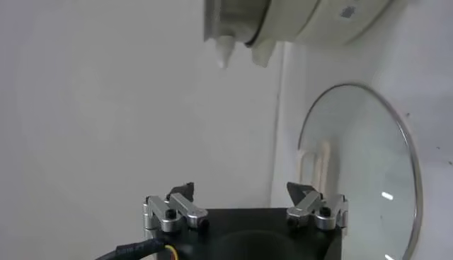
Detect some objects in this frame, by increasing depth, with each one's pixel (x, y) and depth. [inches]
white electric pot: [259, 25], 11.6 in
clear glass lid: [353, 144], 13.1 in

